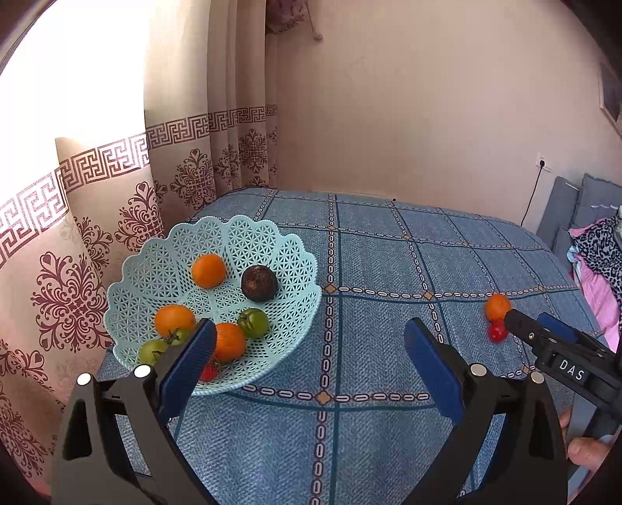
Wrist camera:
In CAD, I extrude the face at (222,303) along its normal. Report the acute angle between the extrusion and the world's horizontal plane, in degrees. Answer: 89
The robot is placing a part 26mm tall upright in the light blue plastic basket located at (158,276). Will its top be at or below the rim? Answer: yes
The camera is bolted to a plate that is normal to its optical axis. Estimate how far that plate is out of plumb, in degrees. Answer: 38
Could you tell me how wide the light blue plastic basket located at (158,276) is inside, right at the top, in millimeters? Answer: 205
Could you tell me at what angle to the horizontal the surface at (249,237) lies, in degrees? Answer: 57
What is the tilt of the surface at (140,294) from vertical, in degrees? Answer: 41
